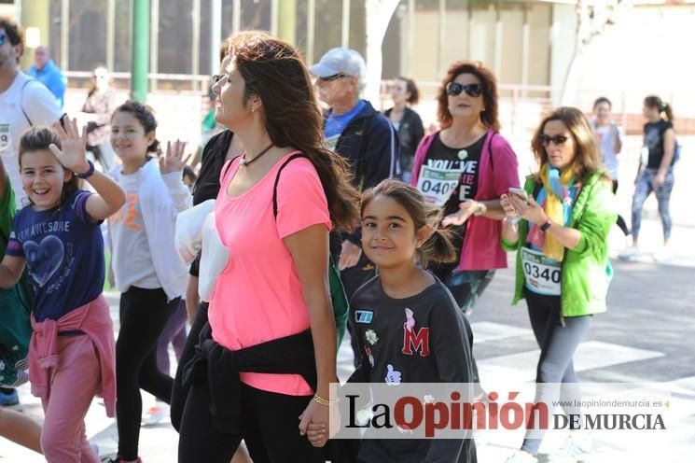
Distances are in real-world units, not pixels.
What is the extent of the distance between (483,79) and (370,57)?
1779cm

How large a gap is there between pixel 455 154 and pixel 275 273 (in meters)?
3.15

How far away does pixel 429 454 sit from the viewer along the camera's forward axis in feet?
11.9

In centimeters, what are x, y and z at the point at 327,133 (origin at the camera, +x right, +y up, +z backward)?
(-11, 55, -638)

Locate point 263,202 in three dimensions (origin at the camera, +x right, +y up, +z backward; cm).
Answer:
(-26, 9, -353)

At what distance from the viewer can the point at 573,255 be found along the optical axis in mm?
5746

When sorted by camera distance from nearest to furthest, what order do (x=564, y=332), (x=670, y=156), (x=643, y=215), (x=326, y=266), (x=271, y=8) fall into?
(x=326, y=266) → (x=564, y=332) → (x=670, y=156) → (x=643, y=215) → (x=271, y=8)

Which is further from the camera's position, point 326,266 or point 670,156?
point 670,156

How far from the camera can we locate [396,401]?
12.7ft

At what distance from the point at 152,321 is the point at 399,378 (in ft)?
6.45

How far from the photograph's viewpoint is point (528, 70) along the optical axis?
44000 millimetres

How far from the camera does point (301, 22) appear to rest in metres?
36.7

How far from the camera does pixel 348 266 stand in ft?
20.9

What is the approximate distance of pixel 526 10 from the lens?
144ft

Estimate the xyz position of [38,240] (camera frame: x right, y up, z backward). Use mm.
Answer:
(-1299, -37, -4762)

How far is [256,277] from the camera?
11.6ft

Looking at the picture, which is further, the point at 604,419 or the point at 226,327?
the point at 604,419

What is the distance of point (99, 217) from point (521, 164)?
76.1 ft

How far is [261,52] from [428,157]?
314 cm

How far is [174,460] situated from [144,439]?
1.48 ft

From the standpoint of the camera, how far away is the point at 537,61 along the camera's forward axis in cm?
4431

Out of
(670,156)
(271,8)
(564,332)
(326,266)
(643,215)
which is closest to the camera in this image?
(326,266)

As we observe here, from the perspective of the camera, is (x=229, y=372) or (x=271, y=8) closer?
(x=229, y=372)
